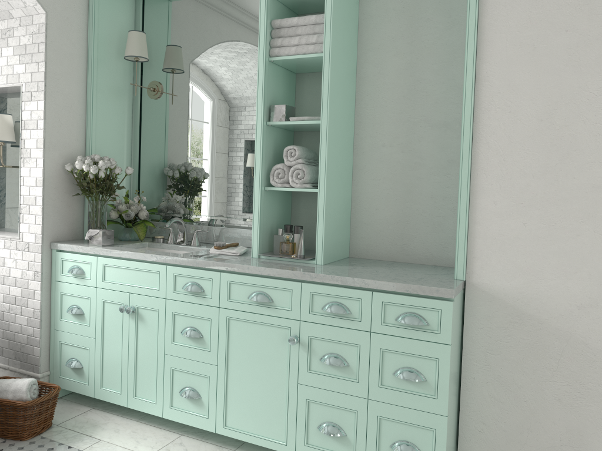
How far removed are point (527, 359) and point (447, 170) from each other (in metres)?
1.17

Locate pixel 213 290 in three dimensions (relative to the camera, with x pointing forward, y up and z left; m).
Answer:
(3.11, -0.52, 0.52)

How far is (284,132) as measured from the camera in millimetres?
3535

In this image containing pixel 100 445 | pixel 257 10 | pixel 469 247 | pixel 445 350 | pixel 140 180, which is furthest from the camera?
pixel 140 180

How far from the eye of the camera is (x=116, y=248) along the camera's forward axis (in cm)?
354

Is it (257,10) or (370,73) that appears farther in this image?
(257,10)

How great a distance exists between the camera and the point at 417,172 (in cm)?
329

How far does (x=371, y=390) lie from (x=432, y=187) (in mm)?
1291

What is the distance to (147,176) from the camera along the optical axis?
167 inches

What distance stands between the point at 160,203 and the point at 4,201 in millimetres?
1204

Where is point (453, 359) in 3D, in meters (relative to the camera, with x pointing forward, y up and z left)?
(2.60, -0.78, -0.76)

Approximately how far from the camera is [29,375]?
3.75 metres

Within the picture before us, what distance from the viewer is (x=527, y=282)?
263 cm

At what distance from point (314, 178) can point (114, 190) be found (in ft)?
5.10

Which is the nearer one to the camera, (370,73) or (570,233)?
(570,233)

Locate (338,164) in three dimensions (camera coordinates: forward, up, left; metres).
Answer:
(3.26, 0.25, -0.24)

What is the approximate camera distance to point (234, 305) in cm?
305

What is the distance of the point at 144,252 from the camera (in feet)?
11.0

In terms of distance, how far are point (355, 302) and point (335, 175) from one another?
846 millimetres

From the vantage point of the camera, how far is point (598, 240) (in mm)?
2496

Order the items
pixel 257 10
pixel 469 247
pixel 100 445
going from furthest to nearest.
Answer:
pixel 257 10, pixel 100 445, pixel 469 247

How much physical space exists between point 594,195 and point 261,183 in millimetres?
1836

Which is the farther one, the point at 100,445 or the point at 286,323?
the point at 100,445
